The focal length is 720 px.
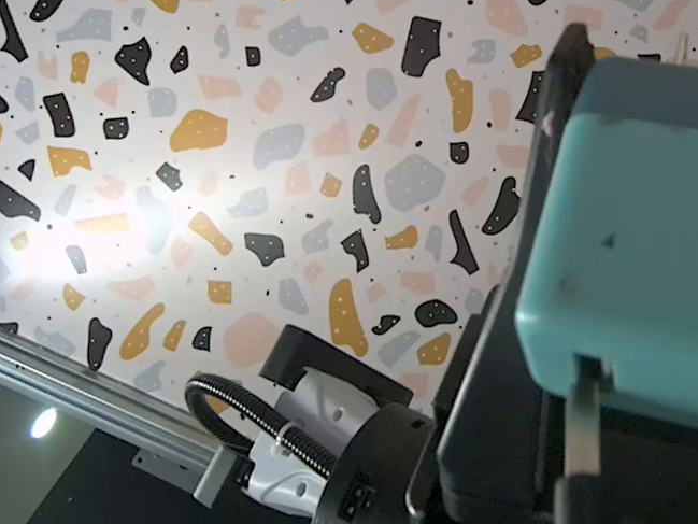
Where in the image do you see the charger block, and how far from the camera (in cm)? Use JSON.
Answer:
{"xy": [679, 269], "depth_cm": 8.6}

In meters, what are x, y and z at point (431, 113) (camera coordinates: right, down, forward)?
(0.082, -0.137, 0.721)

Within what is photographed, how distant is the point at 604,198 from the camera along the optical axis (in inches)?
3.67

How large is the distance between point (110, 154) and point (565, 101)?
0.786m

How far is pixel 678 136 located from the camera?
9.3cm

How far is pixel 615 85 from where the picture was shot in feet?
0.328

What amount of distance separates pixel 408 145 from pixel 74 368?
1.340 feet

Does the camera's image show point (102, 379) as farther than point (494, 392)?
Yes

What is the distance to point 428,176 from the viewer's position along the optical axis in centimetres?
73.7

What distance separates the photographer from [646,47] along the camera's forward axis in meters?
0.629

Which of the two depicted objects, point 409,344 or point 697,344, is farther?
point 409,344

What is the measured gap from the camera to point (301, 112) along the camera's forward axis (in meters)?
0.767

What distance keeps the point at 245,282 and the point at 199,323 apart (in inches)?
2.54

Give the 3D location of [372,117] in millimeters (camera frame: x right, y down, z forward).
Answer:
(26, -135, 743)

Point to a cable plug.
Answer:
(582, 425)

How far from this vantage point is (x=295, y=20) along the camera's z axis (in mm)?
747

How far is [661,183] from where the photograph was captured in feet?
0.299

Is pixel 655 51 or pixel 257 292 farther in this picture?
pixel 257 292

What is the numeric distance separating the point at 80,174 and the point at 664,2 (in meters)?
0.614
